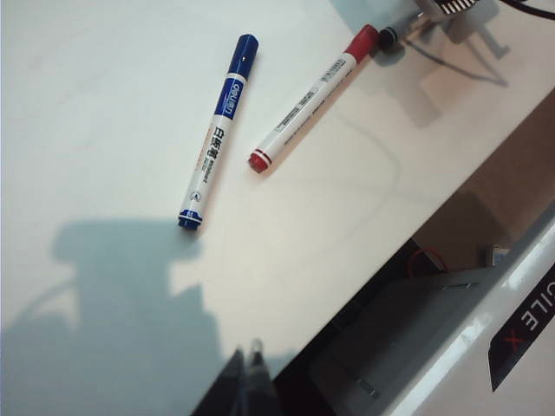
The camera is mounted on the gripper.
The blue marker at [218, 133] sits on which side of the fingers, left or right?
Left.
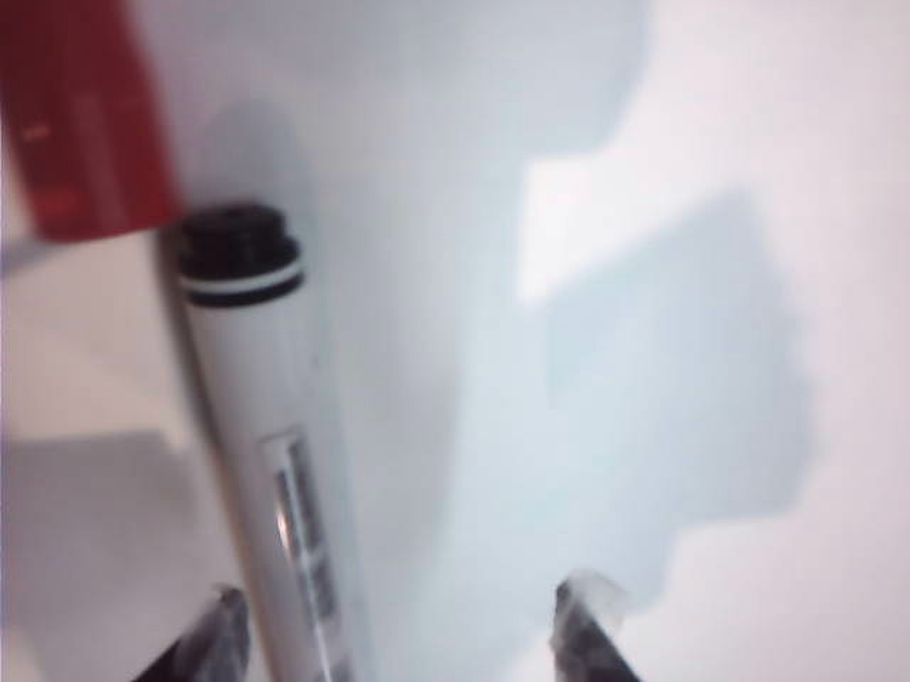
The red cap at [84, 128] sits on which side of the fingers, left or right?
Left.
